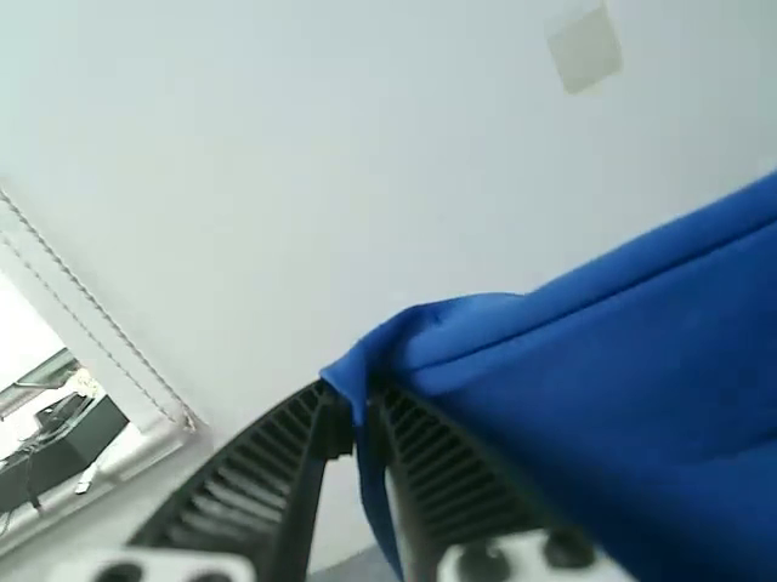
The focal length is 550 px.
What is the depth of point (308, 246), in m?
0.609
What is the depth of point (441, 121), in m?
0.572
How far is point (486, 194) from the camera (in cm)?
59.4
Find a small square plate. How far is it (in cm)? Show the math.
Position in the image: (584, 46)
Edges: (555, 62), (615, 37)
Apparent size = √((615 - 555)² + (62 - 37)²) = 65 px
Actual size ≈ 6.2 cm
Depth = focal length · actual size / apparent size = 550 · 6.2 / 65 = 52.5 cm
